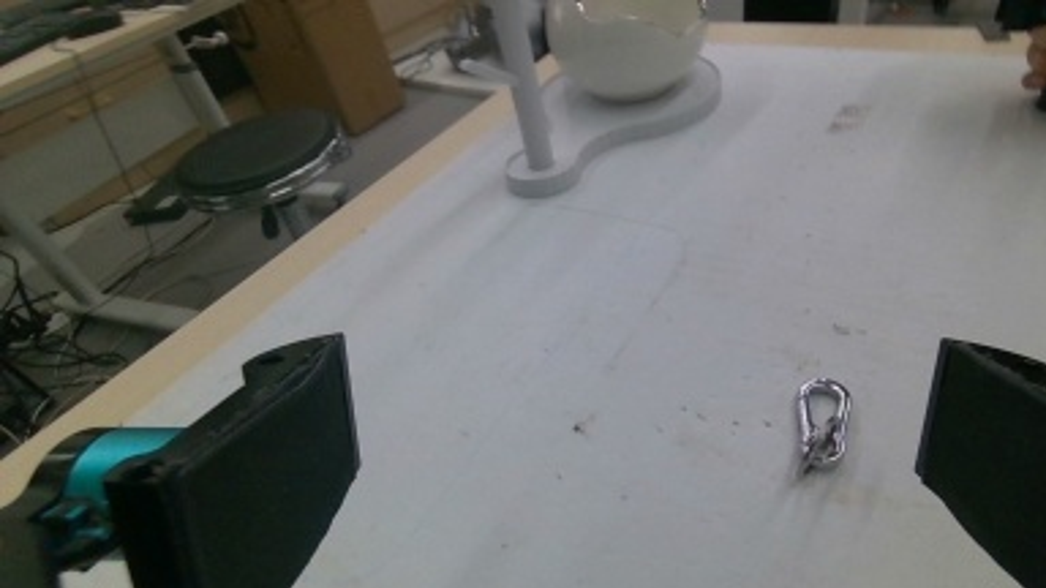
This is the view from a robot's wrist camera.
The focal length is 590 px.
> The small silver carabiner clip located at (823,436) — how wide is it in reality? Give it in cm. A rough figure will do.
about 2 cm
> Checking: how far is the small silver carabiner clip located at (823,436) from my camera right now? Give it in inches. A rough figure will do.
about 10 in
